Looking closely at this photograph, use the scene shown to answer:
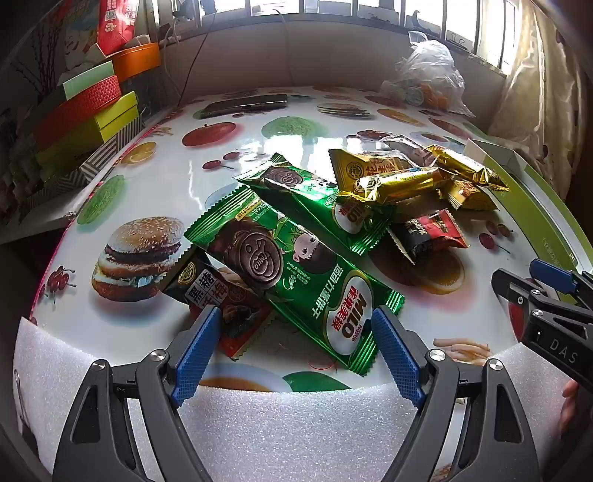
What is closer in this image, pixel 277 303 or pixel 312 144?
pixel 277 303

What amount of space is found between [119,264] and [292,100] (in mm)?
402

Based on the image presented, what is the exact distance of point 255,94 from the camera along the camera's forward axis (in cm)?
42.7

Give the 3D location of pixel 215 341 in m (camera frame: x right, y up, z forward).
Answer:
(-0.038, -0.045, 0.099)

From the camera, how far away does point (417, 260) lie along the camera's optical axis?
0.462ft

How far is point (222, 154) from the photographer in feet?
0.780

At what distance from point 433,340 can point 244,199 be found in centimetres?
14.3

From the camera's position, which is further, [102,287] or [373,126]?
[373,126]

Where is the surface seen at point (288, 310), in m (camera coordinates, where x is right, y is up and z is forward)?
(-0.003, -0.030, 0.110)

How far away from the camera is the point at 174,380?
0.060m

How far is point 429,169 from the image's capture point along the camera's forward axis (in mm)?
166

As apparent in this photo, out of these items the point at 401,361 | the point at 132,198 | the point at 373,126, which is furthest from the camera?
the point at 373,126

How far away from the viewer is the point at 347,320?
4.39 inches

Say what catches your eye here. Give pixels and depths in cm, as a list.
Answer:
- fruit-printed table (155,174): 22.3 cm

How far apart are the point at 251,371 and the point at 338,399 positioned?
0.046m

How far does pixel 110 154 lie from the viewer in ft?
0.960

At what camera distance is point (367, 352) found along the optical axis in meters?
0.106

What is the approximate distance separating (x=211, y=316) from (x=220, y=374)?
0.034 meters
